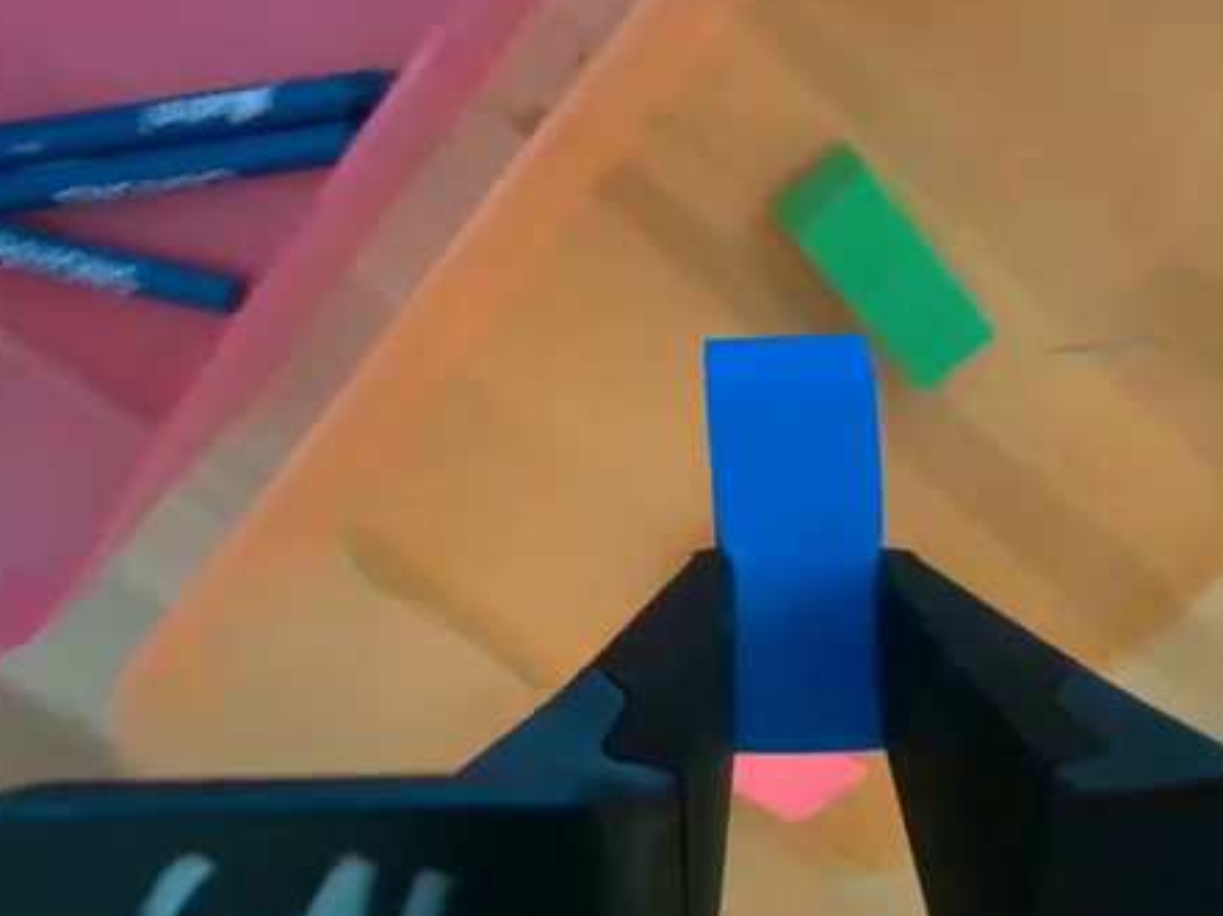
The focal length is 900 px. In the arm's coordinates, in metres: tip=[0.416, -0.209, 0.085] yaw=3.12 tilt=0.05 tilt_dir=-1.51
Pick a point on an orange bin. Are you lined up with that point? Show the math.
Orange bin: at (1218, 142)
Going straight down, the gripper lands at: (814, 588)
Gap right in the image ≈ 0.087 m
Gap up in the image ≈ 0.053 m
Image right, in the arm's axes = (cos(yaw), sin(yaw)) = (cos(3.12), sin(3.12)) = (-1.000, 0.022)
Image up, in the arm's axes = (-sin(yaw), cos(yaw)) = (-0.022, -1.000)
Move = gap right × image right + gap up × image up = 0.087 × (-1.000, 0.022) + 0.053 × (-0.022, -1.000) = (-0.088, -0.051) m
New position = tip + move = (0.416, -0.209) + (-0.088, -0.051) = (0.328, -0.260) m
Distance to move = √((-0.088)² + (-0.051)²) = 0.102 m
Lined up (within 0.02 m)? 0.102 ≥ 0.02, so no
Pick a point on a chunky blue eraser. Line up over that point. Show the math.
Chunky blue eraser: at (787, 383)
Going straight down, the gripper lands at: (814, 588)
Gap right in the image ≈ -0.005 m
Gap up in the image ≈ 0.026 m
Image right, in the arm's axes = (cos(yaw), sin(yaw)) = (cos(3.12), sin(3.12)) = (-1.000, 0.022)
Image up, in the arm's axes = (-sin(yaw), cos(yaw)) = (-0.022, -1.000)
Move = gap right × image right + gap up × image up = -0.005 × (-1.000, 0.022) + 0.026 × (-0.022, -1.000) = (0.004, -0.026) m
New position = tip + move = (0.416, -0.209) + (0.004, -0.026) = (0.420, -0.235) m
Distance to move = √(0.004² + (-0.026)²) = 0.026 m
Lined up already (within 0.02 m)? 0.026 ≥ 0.02, so no
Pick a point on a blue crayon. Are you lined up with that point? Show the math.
Blue crayon: at (242, 112)
Going straight down, the gripper lands at: (814, 588)
Gap right in the image ≈ -0.100 m
Gap up in the image ≈ 0.057 m
Image right, in the arm's axes = (cos(yaw), sin(yaw)) = (cos(3.12), sin(3.12)) = (-1.000, 0.022)
Image up, in the arm's axes = (-sin(yaw), cos(yaw)) = (-0.022, -1.000)
Move = gap right × image right + gap up × image up = -0.100 × (-1.000, 0.022) + 0.057 × (-0.022, -1.000) = (0.099, -0.059) m
New position = tip + move = (0.416, -0.209) + (0.099, -0.059) = (0.515, -0.268) m
Distance to move = √(0.099² + (-0.059)²) = 0.115 m
Lined up (within 0.02 m)? 0.115 ≥ 0.02, so no
